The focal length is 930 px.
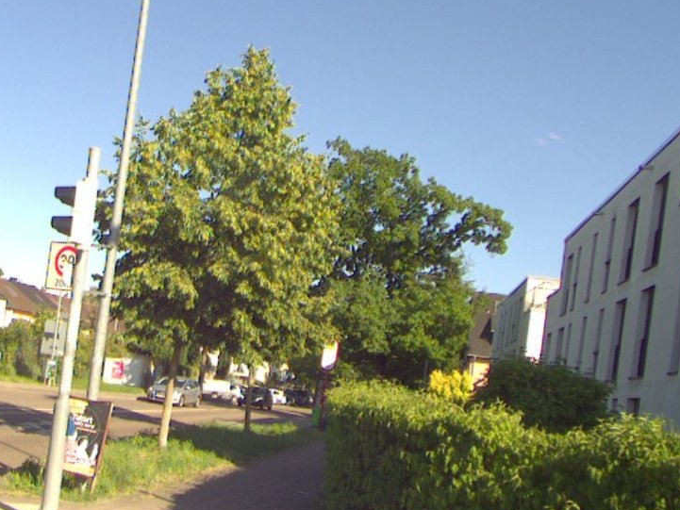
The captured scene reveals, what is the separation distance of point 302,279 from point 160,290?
2548mm

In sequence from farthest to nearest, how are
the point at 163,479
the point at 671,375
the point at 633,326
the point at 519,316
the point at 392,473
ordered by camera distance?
the point at 519,316
the point at 633,326
the point at 671,375
the point at 163,479
the point at 392,473

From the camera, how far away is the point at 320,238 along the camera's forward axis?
17415mm

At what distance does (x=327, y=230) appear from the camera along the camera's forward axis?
57.6ft

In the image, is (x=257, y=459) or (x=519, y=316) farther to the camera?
(x=519, y=316)

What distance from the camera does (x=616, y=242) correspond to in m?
32.3

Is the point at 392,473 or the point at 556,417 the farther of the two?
the point at 556,417

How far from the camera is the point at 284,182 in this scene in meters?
15.8

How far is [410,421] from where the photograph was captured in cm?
736

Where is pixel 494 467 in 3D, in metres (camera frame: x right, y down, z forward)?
(1.05, 1.43, 6.71)

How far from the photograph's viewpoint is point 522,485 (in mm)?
6203

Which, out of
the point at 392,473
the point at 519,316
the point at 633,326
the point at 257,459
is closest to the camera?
the point at 392,473

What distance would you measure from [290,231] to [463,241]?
38204mm

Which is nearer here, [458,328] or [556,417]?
[556,417]

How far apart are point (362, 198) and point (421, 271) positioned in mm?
6175

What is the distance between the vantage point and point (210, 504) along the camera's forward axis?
11.4 meters

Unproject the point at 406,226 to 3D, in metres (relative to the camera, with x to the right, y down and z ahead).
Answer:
(3.21, -1.29, 49.64)

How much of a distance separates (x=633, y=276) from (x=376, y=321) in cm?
2100

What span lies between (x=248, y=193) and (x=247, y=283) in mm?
1495

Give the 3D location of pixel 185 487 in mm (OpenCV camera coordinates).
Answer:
(-2168, 3162, 12854)

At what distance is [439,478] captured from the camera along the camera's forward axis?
6803mm

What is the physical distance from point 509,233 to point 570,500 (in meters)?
46.4

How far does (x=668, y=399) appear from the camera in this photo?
23331 mm
